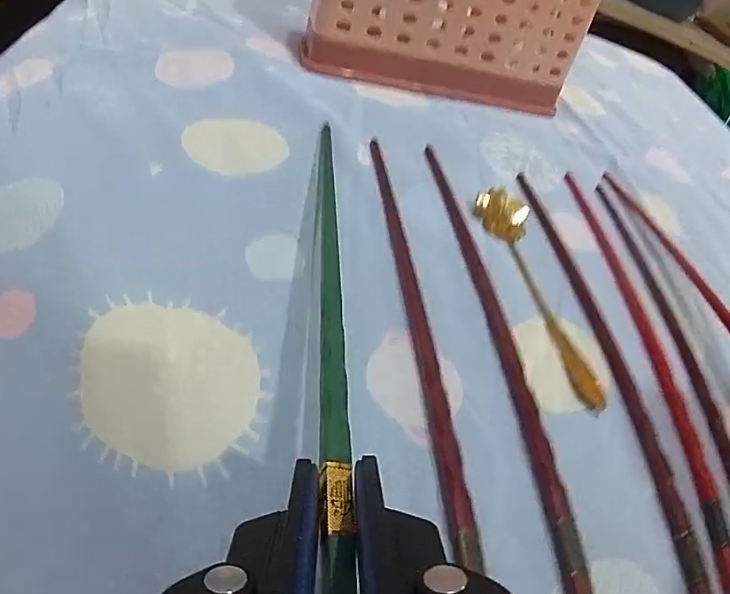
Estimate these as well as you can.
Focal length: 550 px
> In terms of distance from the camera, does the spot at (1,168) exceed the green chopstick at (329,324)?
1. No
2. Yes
2
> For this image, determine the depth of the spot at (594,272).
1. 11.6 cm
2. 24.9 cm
2
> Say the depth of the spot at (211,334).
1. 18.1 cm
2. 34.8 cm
1
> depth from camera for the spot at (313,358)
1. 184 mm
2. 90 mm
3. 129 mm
1
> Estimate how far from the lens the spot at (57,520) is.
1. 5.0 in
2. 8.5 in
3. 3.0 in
1
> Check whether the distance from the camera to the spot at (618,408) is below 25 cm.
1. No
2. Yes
2
